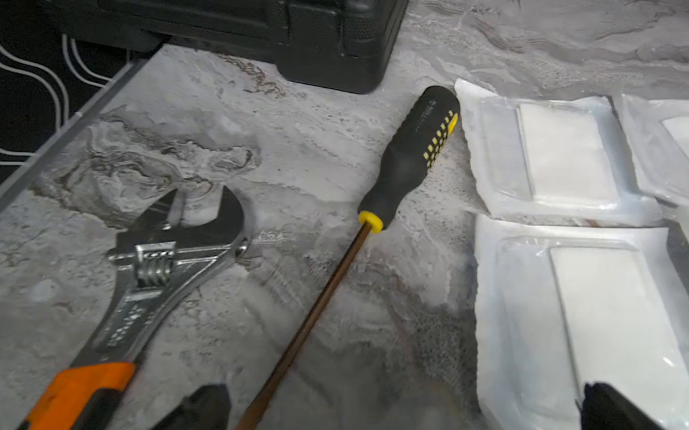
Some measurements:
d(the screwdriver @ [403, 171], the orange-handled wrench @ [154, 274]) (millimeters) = 125
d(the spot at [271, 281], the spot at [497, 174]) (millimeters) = 133
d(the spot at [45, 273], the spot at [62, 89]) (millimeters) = 132
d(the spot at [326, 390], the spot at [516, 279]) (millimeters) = 99
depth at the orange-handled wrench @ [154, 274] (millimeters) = 189
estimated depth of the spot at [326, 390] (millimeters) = 159
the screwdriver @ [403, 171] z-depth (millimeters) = 194
